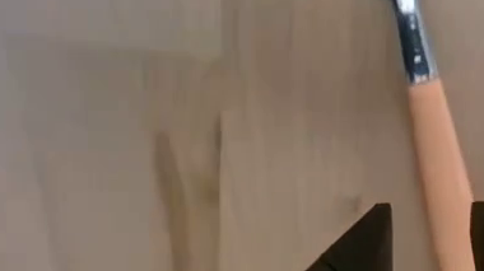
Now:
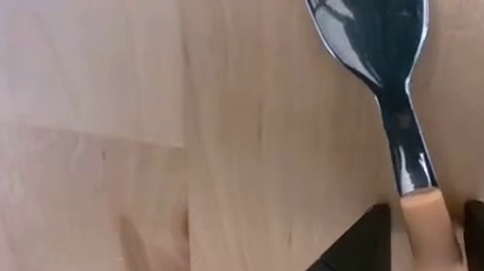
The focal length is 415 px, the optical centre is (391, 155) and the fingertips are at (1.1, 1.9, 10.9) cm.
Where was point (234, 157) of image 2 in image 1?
[267, 65]
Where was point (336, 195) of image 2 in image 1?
[352, 100]
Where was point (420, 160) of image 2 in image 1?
[426, 53]
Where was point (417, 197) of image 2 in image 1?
[422, 87]
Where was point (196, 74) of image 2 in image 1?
out of view
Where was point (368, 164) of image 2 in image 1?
[379, 70]
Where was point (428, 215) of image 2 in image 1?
[430, 105]
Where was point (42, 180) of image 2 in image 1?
[83, 100]
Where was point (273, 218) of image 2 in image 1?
[298, 126]
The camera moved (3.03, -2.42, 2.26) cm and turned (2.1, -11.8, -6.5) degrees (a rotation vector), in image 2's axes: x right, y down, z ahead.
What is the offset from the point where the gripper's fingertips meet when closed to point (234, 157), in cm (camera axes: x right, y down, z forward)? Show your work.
In image 1: (267, 65)
Lens distortion: small
Corrected for the turn = (267, 65) rotated by (-2.1, 11.8, 6.5) degrees = (366, 76)
Shift in x = 366 - 234 = 132 px
Pixels from centre = 366 - 391 = -25 px
Depth = (focal length * move right - pixels from centre * move ahead) / shift = (415 * 3.03 - (-25) * 2.26) / 132 = (1257.45 - (-56.5)) / 132 = 1313.95 / 132 = 10.0 cm
Right of the camera = (x - centre x) * depth / focal length = (234 - 391) * 10.0 / 415 = -3.8 cm
Down from the camera = (y - centre y) * depth / focal length = (157 - 155) * 10.0 / 415 = 0.0 cm
Offset = (right, down, depth) - fingertips = (-3.8, 0.0, 10.0) - (1.1, 1.9, 10.9) = (-4.9, -1.9, -0.9) cm
Between the fingers? no
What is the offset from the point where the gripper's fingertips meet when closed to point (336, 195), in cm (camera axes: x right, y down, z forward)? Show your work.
In image 1: (352, 100)
Lens distortion: small
Corrected for the turn = (352, 100) rotated by (-2.1, 11.8, 6.5) degrees = (443, 116)
Shift in x = 443 - 336 = 107 px
Pixels from centre = 443 - 391 = 52 px
Depth = (focal length * move right - pixels from centre * move ahead) / shift = (415 * 3.03 - 52 * 2.26) / 107 = (1257.45 - 117.52) / 107 = 1139.93 / 107 = 10.7 cm
Right of the camera = (x - centre x) * depth / focal length = (336 - 391) * 10.7 / 415 = -1.4 cm
Down from the camera = (y - centre y) * depth / focal length = (195 - 155) * 10.7 / 415 = 1.0 cm
Offset = (right, down, depth) - fingertips = (-1.4, 1.0, 10.7) - (1.1, 1.9, 10.9) = (-2.5, -0.9, -0.2) cm
Between the fingers? maybe
